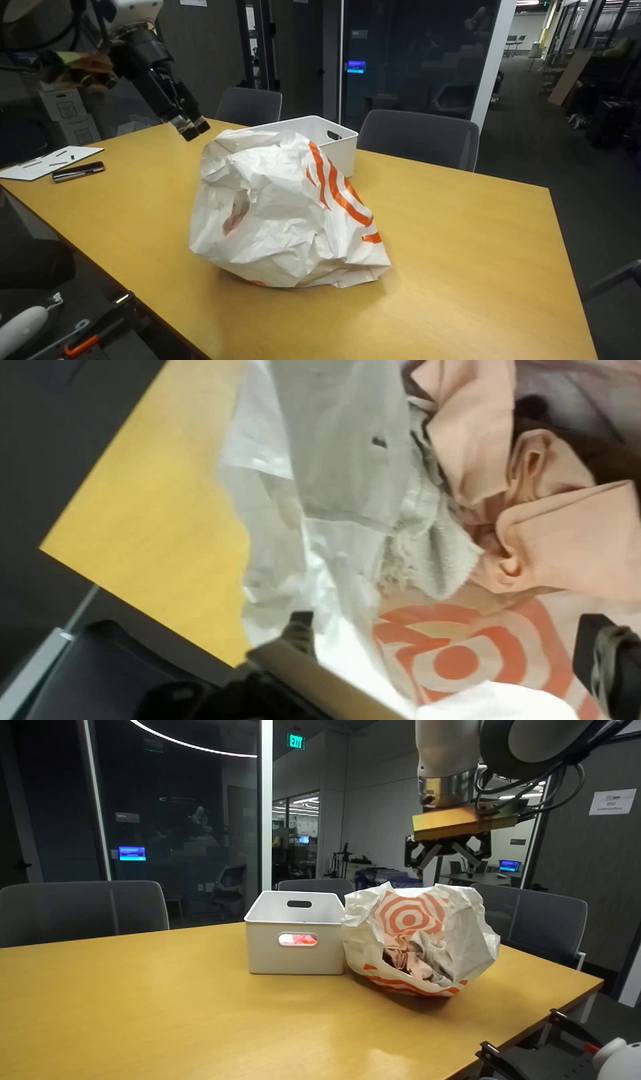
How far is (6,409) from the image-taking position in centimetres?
194.6

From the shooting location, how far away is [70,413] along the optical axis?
1.881 metres

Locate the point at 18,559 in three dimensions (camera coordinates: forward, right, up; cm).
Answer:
(260.3, -153.3, -10.0)

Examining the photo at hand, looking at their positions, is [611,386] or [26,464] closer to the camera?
[611,386]

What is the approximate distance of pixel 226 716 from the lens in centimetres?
10.6

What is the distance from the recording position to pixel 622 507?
0.328 metres

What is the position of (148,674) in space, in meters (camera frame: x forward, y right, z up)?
(1.063, -0.366, -0.288)

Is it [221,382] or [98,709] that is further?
[98,709]

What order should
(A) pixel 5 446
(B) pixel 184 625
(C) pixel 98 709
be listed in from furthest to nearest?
(A) pixel 5 446 → (C) pixel 98 709 → (B) pixel 184 625

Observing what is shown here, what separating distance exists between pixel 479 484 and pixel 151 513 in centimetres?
42.0

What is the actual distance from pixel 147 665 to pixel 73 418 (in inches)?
48.14

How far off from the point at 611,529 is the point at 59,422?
6.649 feet

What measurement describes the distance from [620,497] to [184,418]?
40.3cm

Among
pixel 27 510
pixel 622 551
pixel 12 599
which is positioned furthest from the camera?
pixel 12 599

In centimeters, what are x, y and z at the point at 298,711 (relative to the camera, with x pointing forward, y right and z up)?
(9.6, -0.4, -3.4)

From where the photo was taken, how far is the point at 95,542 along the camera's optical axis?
692 millimetres

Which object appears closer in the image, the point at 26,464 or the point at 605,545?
the point at 605,545

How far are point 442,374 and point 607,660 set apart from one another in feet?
0.875

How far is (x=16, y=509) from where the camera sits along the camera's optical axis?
2.335 meters

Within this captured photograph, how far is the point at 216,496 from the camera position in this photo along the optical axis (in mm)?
576

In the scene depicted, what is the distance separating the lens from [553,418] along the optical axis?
1.341 ft

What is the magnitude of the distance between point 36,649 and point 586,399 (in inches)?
142.34

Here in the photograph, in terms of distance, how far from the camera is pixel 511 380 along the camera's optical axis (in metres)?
0.333
